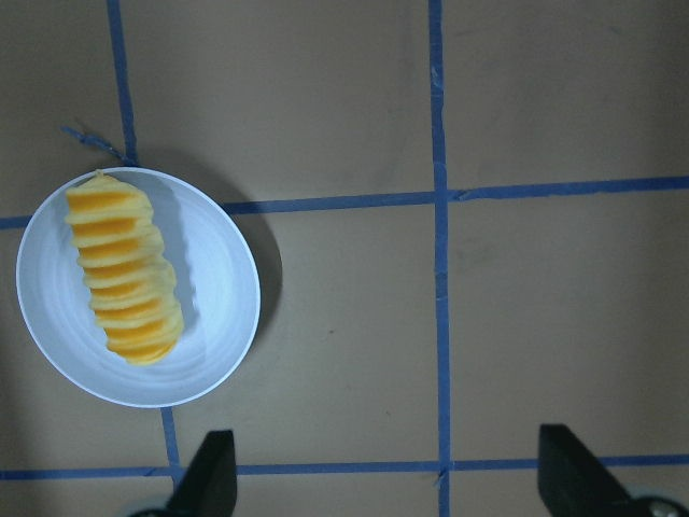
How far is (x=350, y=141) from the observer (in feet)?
1.288

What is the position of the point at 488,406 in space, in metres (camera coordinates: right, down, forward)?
(0.122, 0.128, 0.432)

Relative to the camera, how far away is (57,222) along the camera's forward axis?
15.86 inches

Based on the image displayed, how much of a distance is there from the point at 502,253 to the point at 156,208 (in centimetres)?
28.3

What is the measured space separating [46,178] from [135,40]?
0.136m

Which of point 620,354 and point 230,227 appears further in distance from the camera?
point 620,354

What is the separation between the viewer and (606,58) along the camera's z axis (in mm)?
369

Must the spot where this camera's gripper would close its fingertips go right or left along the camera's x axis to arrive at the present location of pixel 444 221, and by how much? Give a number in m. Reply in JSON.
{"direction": "right", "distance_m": 0.066}

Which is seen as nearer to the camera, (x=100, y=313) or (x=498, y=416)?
(x=100, y=313)

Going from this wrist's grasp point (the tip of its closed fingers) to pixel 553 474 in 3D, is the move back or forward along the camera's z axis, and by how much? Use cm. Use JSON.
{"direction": "back", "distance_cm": 2.6}

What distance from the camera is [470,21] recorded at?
36.9 cm

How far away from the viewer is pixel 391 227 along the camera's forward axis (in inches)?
15.94

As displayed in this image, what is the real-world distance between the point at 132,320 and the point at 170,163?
0.421 feet

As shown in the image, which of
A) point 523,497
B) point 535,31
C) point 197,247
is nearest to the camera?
point 535,31

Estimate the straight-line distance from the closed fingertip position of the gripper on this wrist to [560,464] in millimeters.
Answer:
53

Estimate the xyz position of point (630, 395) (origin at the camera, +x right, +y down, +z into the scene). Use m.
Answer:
(0.240, 0.116, 0.423)

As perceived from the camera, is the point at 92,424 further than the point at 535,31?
Yes

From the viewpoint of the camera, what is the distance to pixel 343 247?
0.411 metres

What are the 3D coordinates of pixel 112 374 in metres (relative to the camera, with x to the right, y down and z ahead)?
(-0.203, 0.101, 0.434)

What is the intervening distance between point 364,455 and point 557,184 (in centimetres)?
28.3

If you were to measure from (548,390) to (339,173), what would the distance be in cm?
25.4

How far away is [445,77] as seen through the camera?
378 mm

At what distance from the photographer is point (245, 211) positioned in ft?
1.345

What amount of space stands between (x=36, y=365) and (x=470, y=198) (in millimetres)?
409

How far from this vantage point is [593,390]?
424 millimetres

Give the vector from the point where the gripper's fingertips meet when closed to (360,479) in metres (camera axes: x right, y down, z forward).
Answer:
(0.000, 0.143, 0.294)

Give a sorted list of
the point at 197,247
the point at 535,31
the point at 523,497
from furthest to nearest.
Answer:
the point at 523,497 → the point at 197,247 → the point at 535,31
